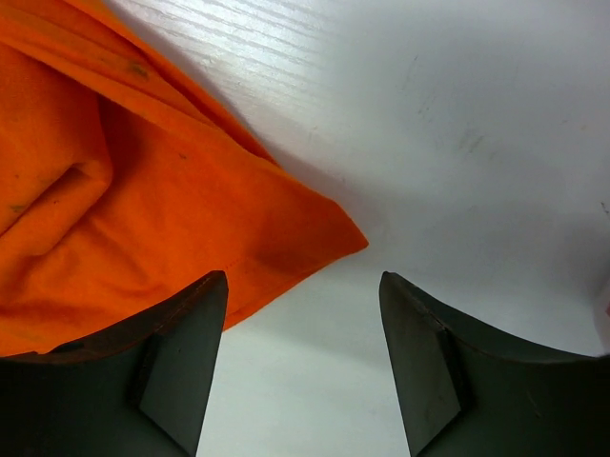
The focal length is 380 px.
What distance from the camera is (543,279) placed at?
168mm

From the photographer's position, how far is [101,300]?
19.0cm

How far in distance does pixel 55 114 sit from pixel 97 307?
0.108 metres

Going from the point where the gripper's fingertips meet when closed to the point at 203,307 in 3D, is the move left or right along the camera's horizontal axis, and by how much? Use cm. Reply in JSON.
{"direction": "left", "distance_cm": 3.1}

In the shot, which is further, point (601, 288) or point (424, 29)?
point (601, 288)

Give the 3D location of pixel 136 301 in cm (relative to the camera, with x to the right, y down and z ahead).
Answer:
(-8.3, 3.7, 18.7)

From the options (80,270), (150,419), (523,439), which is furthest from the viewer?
(80,270)

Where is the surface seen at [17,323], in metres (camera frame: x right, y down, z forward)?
(-0.148, 0.050, 0.194)

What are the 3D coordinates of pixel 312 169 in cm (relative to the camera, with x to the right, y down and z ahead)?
(0.4, -2.4, 15.8)

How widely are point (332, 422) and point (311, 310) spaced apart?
7.8 cm

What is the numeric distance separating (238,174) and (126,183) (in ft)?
0.167

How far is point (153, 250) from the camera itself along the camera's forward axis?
0.176 m

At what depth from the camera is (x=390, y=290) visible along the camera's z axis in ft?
0.427

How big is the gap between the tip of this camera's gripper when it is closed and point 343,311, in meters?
0.047

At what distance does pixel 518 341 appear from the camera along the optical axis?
78 mm

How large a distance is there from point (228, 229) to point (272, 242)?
0.80 inches

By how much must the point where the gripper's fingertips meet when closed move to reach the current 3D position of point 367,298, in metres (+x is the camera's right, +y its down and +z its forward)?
(0.032, 0.014, 0.032)

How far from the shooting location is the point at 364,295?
180mm

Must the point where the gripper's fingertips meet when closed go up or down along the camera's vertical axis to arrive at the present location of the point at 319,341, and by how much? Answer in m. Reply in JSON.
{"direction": "down", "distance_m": 0.038}

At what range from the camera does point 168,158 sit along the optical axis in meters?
0.158

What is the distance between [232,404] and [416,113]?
185mm

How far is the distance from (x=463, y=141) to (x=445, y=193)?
2.2cm

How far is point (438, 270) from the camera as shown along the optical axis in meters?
0.171

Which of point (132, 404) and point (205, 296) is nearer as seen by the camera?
point (132, 404)

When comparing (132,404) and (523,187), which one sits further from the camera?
(523,187)

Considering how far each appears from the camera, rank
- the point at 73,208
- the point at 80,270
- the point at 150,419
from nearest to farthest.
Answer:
the point at 150,419
the point at 73,208
the point at 80,270

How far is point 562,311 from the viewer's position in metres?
0.174
